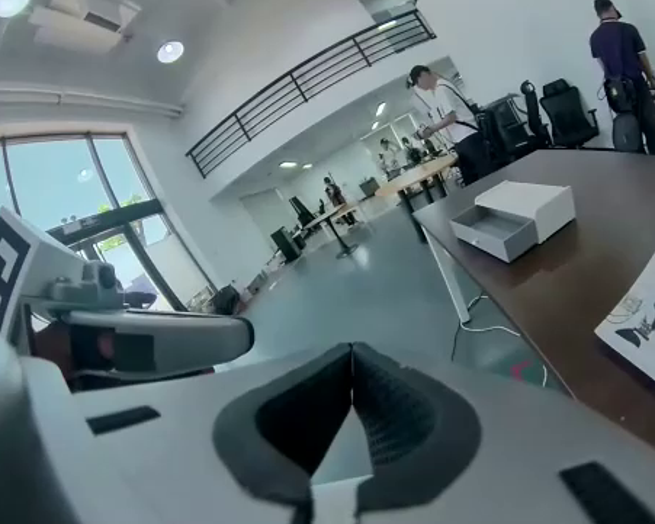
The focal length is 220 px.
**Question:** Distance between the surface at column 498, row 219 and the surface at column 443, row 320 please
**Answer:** 3.3 feet

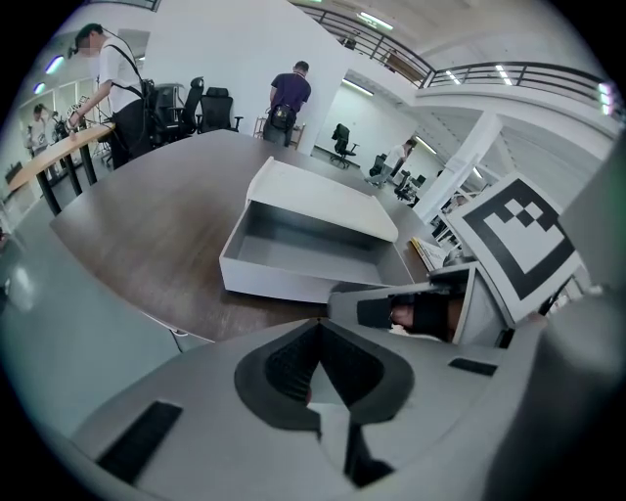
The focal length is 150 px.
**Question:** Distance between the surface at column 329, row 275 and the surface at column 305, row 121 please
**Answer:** 8.9 feet

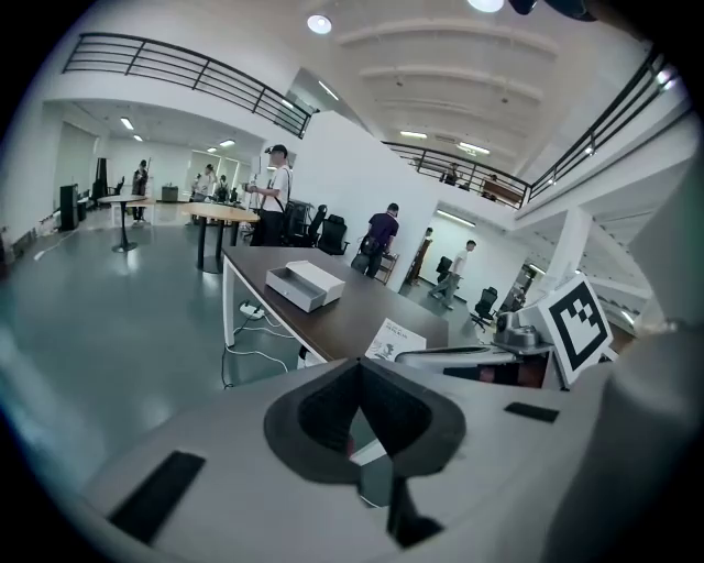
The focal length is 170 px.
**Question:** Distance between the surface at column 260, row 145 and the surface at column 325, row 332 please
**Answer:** 17.1 feet

